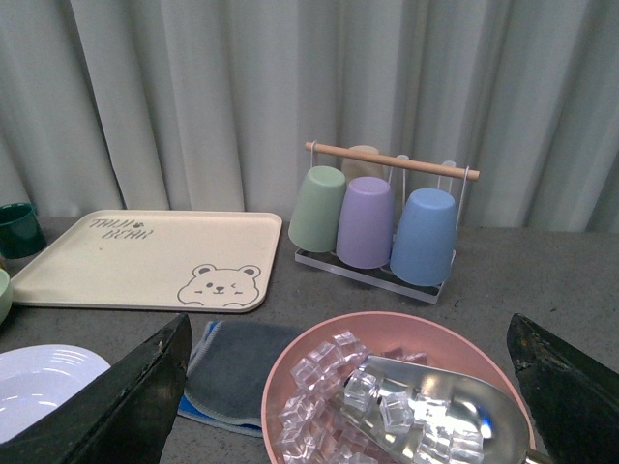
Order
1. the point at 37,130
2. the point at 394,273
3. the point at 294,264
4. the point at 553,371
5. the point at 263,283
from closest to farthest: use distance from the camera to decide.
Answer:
the point at 553,371, the point at 394,273, the point at 263,283, the point at 294,264, the point at 37,130

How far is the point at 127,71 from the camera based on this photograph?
59.7 cm

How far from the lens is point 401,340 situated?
1.227ft

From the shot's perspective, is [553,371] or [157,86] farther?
[157,86]

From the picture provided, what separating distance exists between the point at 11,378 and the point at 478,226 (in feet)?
2.405

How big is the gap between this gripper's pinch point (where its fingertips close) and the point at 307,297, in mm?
454

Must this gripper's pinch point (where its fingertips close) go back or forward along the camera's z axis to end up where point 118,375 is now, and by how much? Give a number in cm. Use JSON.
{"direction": "back", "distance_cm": 2.6}

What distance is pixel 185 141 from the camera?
0.651 metres

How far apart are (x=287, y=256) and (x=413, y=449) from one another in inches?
15.40

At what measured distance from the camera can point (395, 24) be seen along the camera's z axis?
560mm

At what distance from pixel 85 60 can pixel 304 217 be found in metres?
0.443

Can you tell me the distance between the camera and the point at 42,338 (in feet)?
1.587

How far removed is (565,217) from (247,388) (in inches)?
25.81

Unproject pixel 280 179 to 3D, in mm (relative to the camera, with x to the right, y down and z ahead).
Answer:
(-54, -104, 699)

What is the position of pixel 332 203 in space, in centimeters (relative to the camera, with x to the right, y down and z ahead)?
(2.9, -4.4, 51.2)

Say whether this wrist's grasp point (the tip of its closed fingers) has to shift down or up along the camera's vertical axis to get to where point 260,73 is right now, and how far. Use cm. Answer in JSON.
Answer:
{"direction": "up", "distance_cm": 28.0}

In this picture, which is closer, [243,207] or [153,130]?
[153,130]

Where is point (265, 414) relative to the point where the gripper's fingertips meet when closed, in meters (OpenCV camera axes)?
(-0.041, 0.109, 0.184)

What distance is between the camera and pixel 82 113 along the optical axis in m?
0.639

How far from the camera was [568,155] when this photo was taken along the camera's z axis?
0.672m

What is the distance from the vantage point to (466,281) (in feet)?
1.898

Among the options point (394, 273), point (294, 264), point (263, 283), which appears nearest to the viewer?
point (394, 273)

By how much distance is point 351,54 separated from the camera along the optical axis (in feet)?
2.011

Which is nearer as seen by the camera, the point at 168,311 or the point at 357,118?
the point at 168,311

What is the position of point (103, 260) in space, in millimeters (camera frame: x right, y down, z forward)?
(-338, 39, 626)

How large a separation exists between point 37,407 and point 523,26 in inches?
31.81

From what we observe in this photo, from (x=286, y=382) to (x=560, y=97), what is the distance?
605mm
